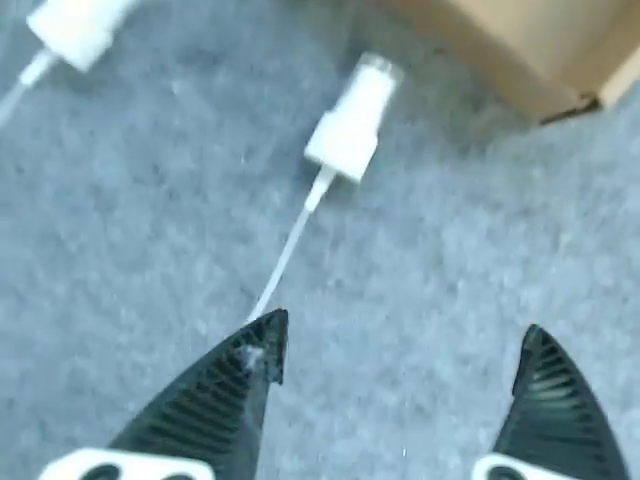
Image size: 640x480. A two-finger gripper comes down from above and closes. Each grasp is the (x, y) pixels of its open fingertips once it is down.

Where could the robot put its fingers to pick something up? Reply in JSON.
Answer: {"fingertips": [[302, 92], [410, 147]]}

